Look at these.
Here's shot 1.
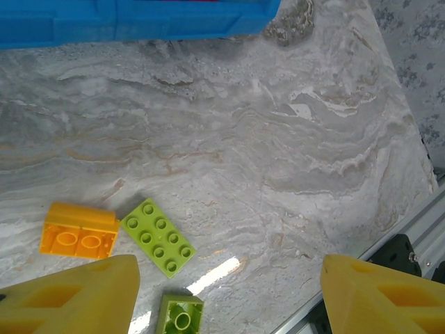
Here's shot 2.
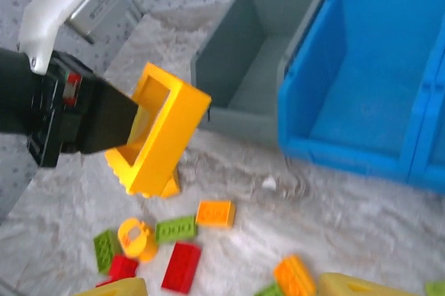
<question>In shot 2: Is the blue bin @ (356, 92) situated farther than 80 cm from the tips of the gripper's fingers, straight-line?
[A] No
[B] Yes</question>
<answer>A</answer>
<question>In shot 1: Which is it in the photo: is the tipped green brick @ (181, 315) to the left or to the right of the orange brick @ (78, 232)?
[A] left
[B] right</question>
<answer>B</answer>
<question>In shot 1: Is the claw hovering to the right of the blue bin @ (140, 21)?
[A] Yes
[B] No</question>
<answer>A</answer>
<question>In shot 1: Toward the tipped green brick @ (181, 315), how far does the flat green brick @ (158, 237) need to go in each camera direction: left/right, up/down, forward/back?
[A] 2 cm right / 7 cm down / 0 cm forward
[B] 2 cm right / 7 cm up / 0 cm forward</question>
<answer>A</answer>
